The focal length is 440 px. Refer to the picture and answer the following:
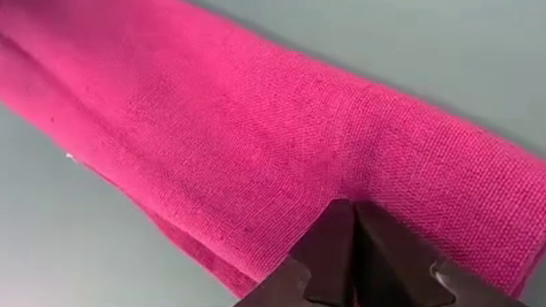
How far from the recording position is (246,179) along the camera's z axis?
12.7cm

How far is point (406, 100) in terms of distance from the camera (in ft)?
0.338

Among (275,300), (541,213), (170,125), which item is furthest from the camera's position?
(170,125)

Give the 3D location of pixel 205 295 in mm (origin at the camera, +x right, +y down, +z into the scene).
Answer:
(-21, 45, 141)

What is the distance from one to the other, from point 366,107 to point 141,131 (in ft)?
0.243

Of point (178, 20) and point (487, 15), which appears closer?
point (487, 15)

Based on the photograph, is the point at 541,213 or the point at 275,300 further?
the point at 541,213

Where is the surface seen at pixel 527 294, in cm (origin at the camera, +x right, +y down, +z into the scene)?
(5.4, 3.0, 8.8)

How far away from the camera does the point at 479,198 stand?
0.309 feet

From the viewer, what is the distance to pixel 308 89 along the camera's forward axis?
11.9cm

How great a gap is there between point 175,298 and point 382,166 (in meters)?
0.085

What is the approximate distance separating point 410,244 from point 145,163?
0.302 ft

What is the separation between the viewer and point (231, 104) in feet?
0.434

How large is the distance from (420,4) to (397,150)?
0.035 metres

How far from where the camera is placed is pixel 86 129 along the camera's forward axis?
0.155 metres

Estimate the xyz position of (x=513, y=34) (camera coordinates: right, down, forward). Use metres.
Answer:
(0.052, -0.026, 0.089)

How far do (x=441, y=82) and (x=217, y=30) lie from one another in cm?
7.3

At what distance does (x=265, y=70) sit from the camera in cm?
12.8

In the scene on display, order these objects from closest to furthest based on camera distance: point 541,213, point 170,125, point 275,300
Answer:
point 275,300
point 541,213
point 170,125

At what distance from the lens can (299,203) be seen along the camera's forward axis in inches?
4.66

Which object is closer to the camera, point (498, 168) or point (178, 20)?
point (498, 168)

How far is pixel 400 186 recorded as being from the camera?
0.105 meters
